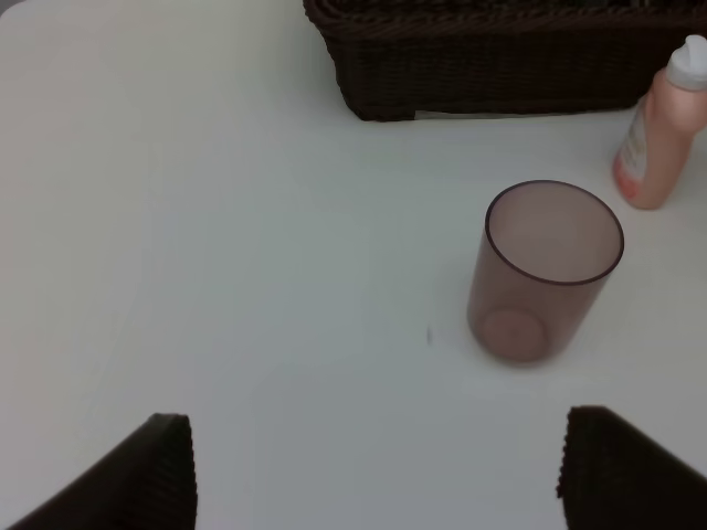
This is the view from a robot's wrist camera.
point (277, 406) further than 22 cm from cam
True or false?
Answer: true
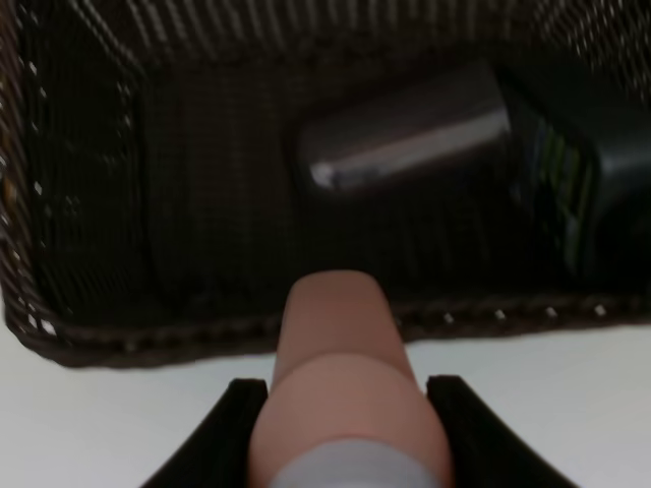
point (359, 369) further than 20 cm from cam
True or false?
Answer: false
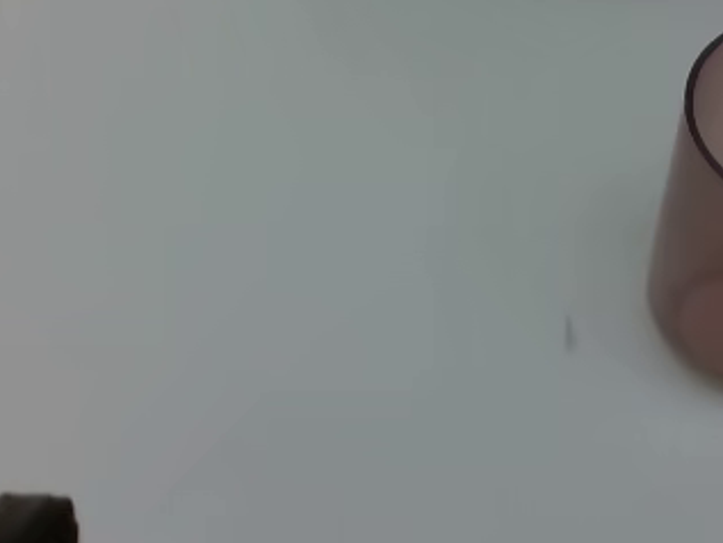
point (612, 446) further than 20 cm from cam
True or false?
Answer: true
